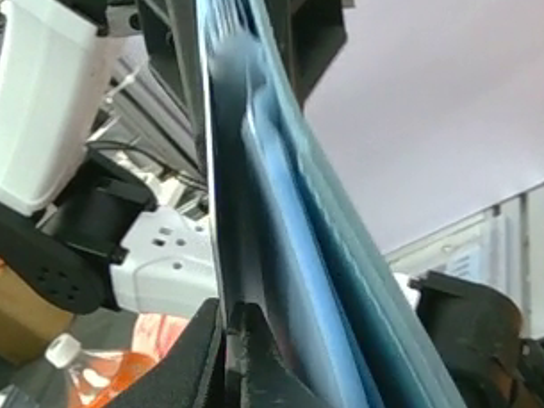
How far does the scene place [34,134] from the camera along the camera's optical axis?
1.461 feet

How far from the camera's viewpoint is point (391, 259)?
2.772ft

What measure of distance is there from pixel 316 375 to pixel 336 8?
0.496 feet

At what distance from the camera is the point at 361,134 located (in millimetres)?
773

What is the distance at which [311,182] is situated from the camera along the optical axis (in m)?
0.122

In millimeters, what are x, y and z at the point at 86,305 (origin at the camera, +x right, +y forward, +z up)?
(-125, 513, -69)

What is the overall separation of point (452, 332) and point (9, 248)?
0.933 ft

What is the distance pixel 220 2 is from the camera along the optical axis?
14.3 centimetres

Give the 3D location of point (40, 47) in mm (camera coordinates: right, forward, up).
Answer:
(-120, 397, 81)

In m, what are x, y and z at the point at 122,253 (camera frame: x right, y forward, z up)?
(-0.097, 0.496, -0.033)

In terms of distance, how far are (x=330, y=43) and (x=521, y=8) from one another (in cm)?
48.1

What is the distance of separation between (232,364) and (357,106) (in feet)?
2.165

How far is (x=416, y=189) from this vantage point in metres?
0.798

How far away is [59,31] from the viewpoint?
38.5cm

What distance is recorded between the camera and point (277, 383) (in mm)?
98

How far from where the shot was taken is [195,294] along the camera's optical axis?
0.488 metres

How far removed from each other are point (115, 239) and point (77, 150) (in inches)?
2.64
